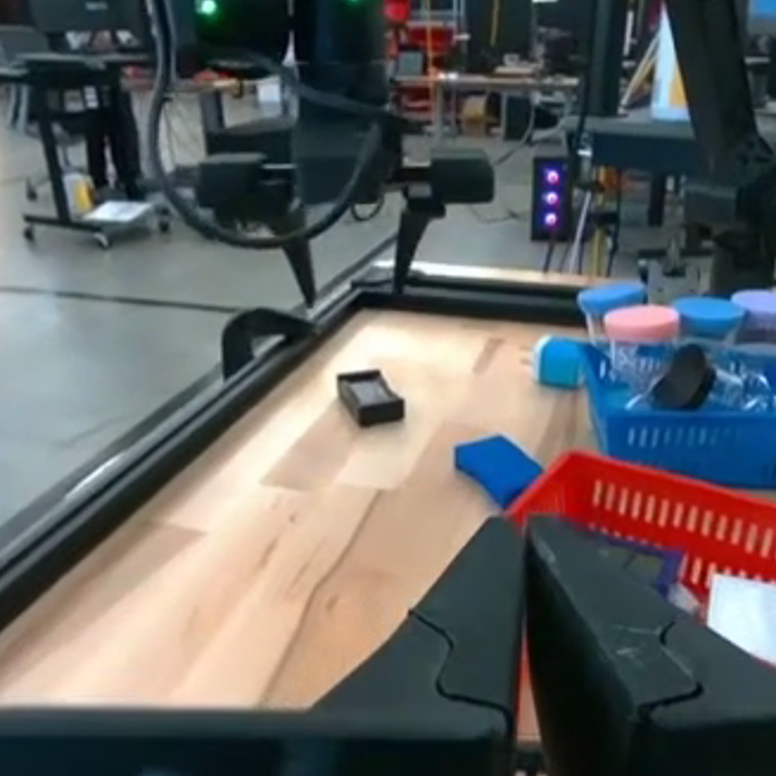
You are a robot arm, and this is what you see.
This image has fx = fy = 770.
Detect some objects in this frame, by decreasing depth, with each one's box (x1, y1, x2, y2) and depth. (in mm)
1. clear plastic jar: [577, 282, 645, 349], 485 mm
2. blue cloth: [453, 434, 541, 508], 469 mm
3. clear plastic jar: [603, 306, 679, 401], 446 mm

